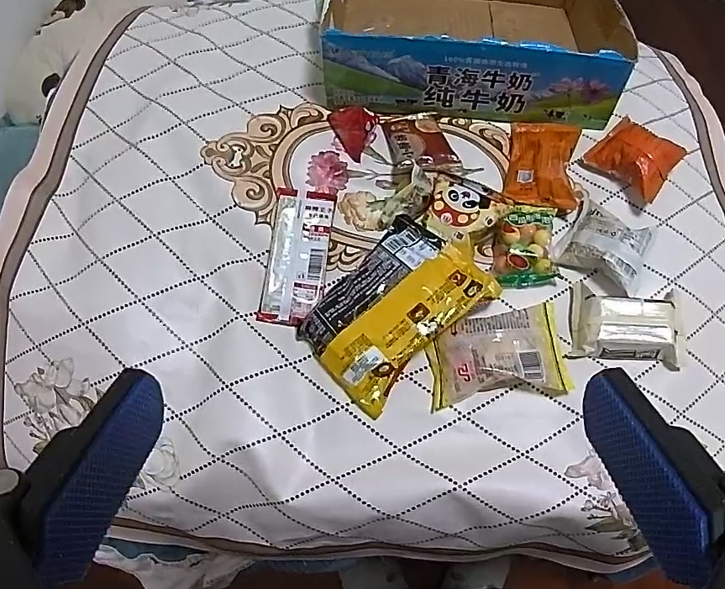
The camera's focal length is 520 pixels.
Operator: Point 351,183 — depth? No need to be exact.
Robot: 21 inches.
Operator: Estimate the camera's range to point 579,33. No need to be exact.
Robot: 23 inches.
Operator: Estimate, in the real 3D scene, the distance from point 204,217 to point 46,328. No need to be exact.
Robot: 9 inches.
